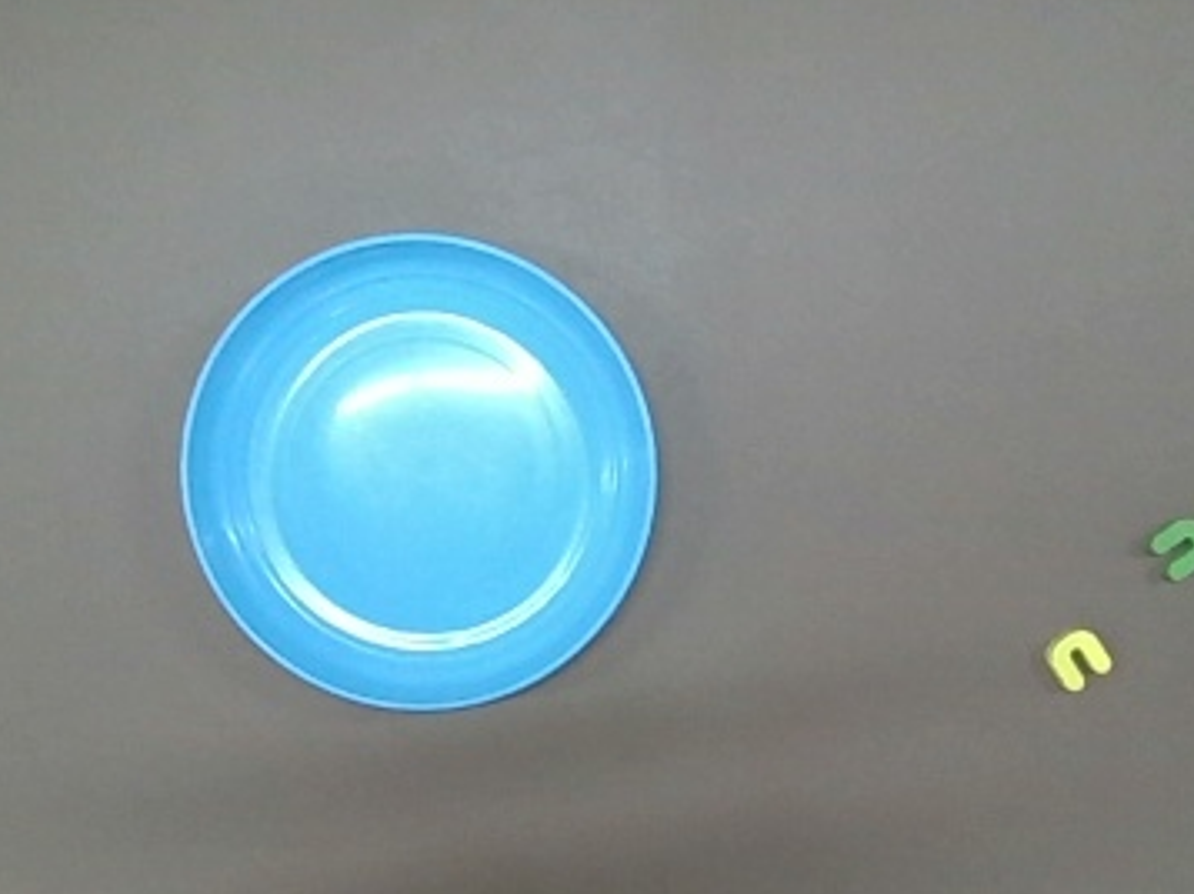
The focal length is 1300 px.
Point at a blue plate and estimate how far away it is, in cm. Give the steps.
Location: (418, 425)
Edges: (181, 472), (655, 472)
Span in the image = 655 - 181 = 474 px
Actual span: about 19.7 cm
Distance from the camera = focal length * actual span / span in the image = 1300 * 19.7 / 474 = 54.0 cm
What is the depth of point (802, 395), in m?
0.561
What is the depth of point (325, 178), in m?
0.544
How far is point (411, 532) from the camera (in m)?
0.555
